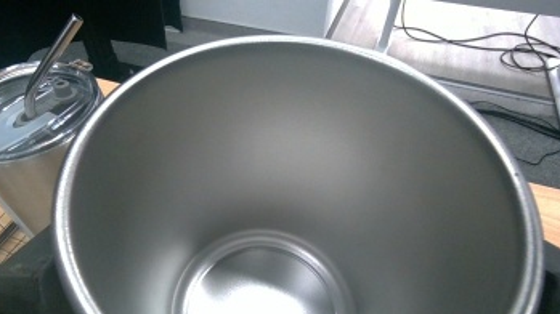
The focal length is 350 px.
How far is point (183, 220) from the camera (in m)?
0.109
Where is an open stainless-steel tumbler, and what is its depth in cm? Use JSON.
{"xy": [297, 217], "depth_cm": 12.3}
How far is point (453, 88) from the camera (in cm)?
153.9
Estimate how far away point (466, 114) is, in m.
0.077
